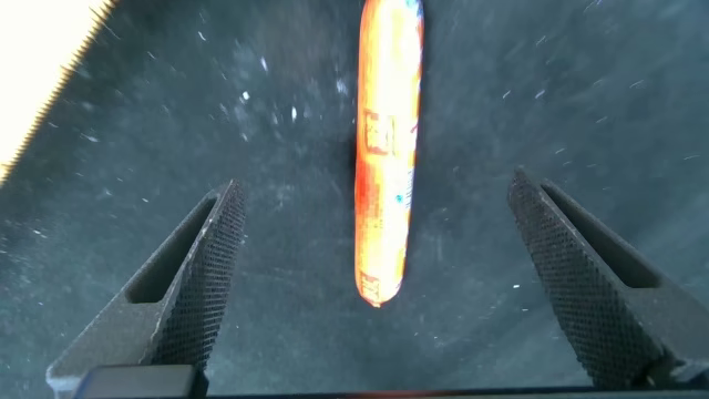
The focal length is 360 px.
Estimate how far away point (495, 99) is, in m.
0.191
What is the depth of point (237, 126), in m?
0.189
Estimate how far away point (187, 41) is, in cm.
17.2
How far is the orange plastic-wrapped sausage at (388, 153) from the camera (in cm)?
17.7
